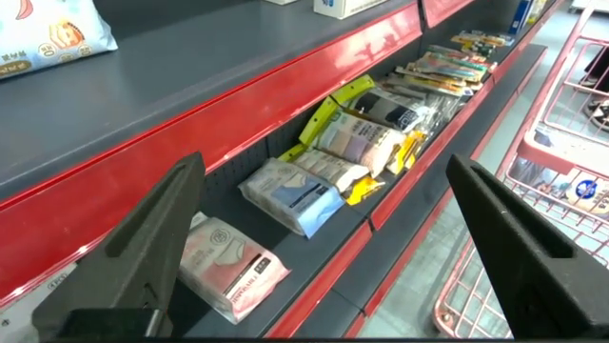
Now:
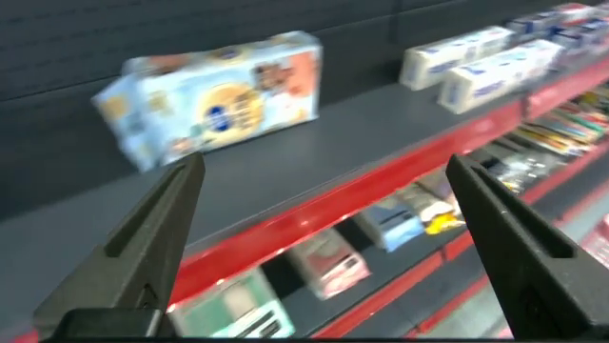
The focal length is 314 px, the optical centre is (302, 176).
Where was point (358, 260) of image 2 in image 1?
[271, 259]
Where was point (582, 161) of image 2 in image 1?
[477, 100]
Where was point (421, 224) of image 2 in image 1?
[339, 196]
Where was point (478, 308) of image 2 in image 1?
[416, 269]
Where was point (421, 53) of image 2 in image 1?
out of view
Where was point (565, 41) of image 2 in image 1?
out of view
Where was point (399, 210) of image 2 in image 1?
[311, 185]
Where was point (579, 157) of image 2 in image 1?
[474, 97]
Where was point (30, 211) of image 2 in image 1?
out of view
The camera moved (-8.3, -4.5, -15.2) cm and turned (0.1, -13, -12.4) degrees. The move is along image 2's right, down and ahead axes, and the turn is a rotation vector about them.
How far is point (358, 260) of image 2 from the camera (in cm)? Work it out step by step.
In image 1: (271, 259)
Lens distortion: small
Corrected for the turn = (271, 259) rotated by (-0.1, 13, 12.4) degrees = (325, 258)
Shift in x = 325 − 358 = -33 px
Pixels from centre = 325 − 302 = 23 px
Depth = (focal length × move right − pixels from centre × move ahead) / shift = (314 × (-8.3) − 23 × (-15.2)) / (-33) = (-2606.2 − (-349.6)) / (-33) = -2256.6 / (-33) = 68.4 cm
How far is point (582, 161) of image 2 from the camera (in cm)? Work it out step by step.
In image 1: (477, 100)
Lens distortion: small
Corrected for the turn = (477, 100) rotated by (-0.1, 13, 12.4) degrees = (601, 142)
Shift in x = 601 − 582 = 19 px
Pixels from centre = 601 − 302 = 299 px
Depth = (focal length × move right − pixels from centre × move ahead) / shift = (314 × (-8.3) − 299 × (-15.2)) / 19 = (-2606.2 − (-4544.8)) / 19 = 1938.6 / 19 = 102.0 cm
